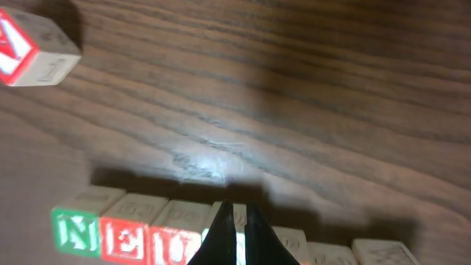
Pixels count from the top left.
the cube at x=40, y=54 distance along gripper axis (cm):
5.3
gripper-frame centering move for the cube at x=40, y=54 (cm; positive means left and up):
+9.9, +5.7
